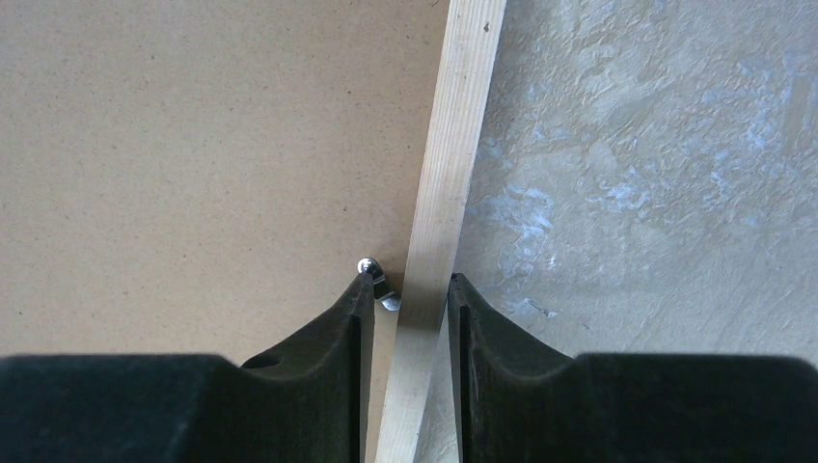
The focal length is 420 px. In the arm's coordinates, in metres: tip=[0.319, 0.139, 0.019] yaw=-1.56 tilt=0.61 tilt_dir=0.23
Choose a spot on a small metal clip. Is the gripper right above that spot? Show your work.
Small metal clip: at (387, 296)
Where the gripper would land: (412, 281)
Offset right in the picture: about -0.010 m
Offset up in the picture: about -0.009 m
Picture right, in the arm's axes = (cos(yaw), sin(yaw)) = (cos(-1.56), sin(-1.56)) = (0.011, -1.000)
Picture up, in the arm's axes = (-sin(yaw), cos(yaw)) = (1.000, 0.011)
Move = offset right * picture right + offset up * picture up = -0.010 * (0.011, -1.000) + (-0.009) * (1.000, 0.011) = (-0.009, 0.010) m
New position = tip + move = (0.319, 0.139) + (-0.009, 0.010) = (0.310, 0.149) m
Length of the move = sqrt((-0.009)^2 + 0.010^2) = 0.013 m
Lined up (within 0.02 m)? 0.013 < 0.02, so yes
